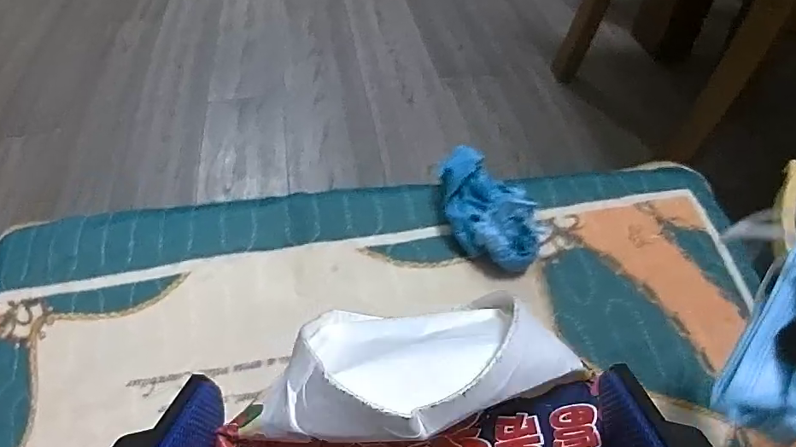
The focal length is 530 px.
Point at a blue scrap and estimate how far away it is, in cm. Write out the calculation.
Pixel: (488, 216)
Edge pixels: (439, 173), (534, 256)
Apparent size = sqrt((534 - 439)**2 + (256 - 173)**2) = 126 px
Physical size ~ 7.2 cm
Depth = focal length * physical size / apparent size = 530 * 7.2 / 126 = 30.3 cm
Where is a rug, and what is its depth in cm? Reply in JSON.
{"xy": [100, 312], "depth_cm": 25.3}
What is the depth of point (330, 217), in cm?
30.6
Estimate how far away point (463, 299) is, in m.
0.28
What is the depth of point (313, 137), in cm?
68.4
